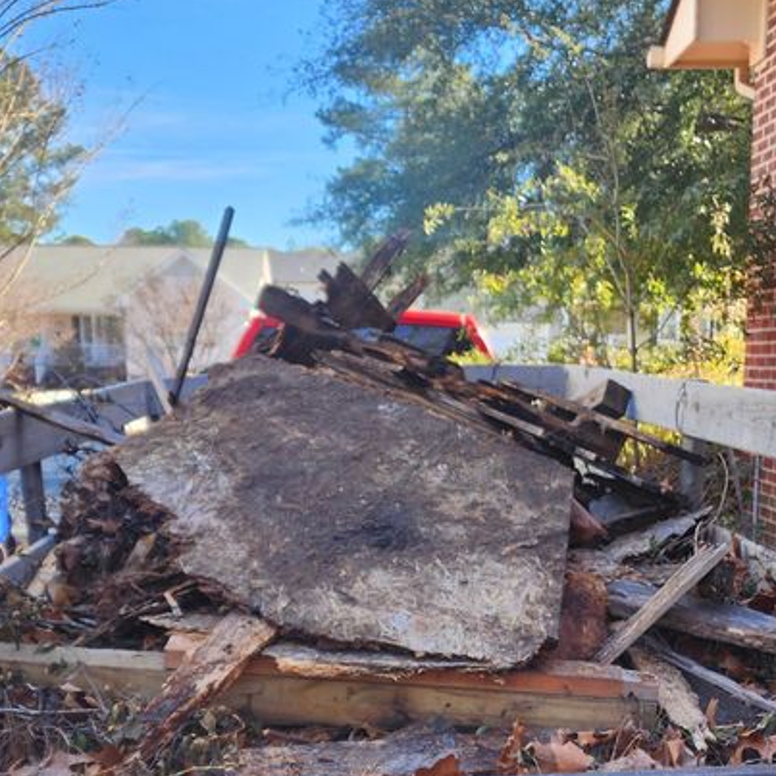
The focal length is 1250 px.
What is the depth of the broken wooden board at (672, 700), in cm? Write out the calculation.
Endpoints: (642, 646), (707, 750)
Real size ≈ 29.1 cm
Size in the image = √((707 − 642)² + (750 − 646)²) = 123 px
Distance from the camera = focal length × real size / size in the image = 1250 × 29.1 / 123 = 295.7 cm
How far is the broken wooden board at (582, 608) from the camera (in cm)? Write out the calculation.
Endpoints: (590, 571), (578, 661)
Real size ≈ 23.7 cm
Size in the image = √((590 − 578)² + (661 − 571)²) = 91 px
Distance from the camera = focal length × real size / size in the image = 1250 × 23.7 / 91 = 325.5 cm
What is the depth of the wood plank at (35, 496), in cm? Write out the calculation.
Endpoints: (31, 462), (40, 539)
Real size ≈ 29.4 cm
Size in the image = √((40 − 31)² + (539 − 462)²) = 78 px
Distance from the camera = focal length × real size / size in the image = 1250 × 29.4 / 78 = 471.2 cm
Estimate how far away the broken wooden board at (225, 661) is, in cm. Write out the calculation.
Endpoints: (252, 615), (174, 701)
Real size ≈ 27.5 cm
Size in the image = √((252 − 174)² + (701 − 615)²) = 116 px
Distance from the camera = focal length × real size / size in the image = 1250 × 27.5 / 116 = 296.3 cm
